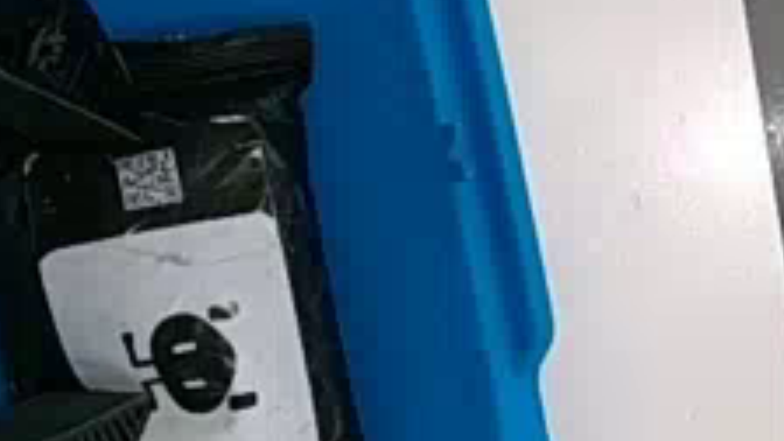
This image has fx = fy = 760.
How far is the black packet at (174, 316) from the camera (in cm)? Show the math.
True span: about 8.9 cm
Edge pixels: (4, 344), (328, 291)
Span in pixels = sqrt((328 - 4)^2 + (344 - 291)^2) = 328 px
Distance = focal length * true span / span in pixels = 760 * 8.9 / 328 = 20.6 cm
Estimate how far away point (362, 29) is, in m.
0.192
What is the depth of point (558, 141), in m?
0.279
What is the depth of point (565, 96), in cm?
28.1
